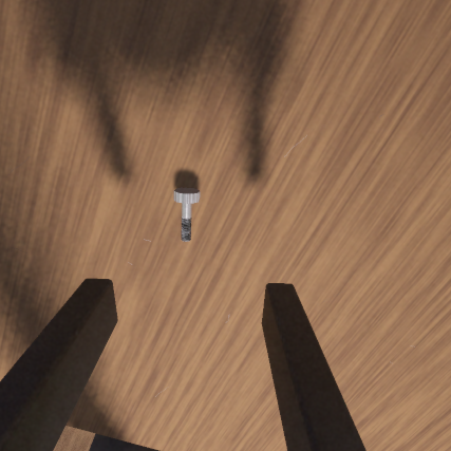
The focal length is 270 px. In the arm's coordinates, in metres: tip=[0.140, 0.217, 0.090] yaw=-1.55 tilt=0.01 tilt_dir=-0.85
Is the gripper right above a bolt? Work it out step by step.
Bolt: pixel (187, 201)
Spot straight below the gripper: (199, 240)
Error right in the picture ~ -0.005 m
Error up in the picture ~ 0.029 m
Picture right, in the arm's axes = (cos(yaw), sin(yaw)) = (cos(-1.55), sin(-1.55)) = (0.021, -1.000)
Picture up, in the arm's axes = (-sin(yaw), cos(yaw)) = (1.000, 0.021)
Move = error right * picture right + error up * picture up = -0.005 * (0.021, -1.000) + 0.029 * (1.000, 0.021) = (0.029, 0.006) m
New position = tip + move = (0.140, 0.217) + (0.029, 0.006) = (0.169, 0.223) m
Length of the move = sqrt(0.029**2 + 0.006**2) = 0.030 m
Lined up (within 0.02 m)? 0.030 >= 0.02, so no
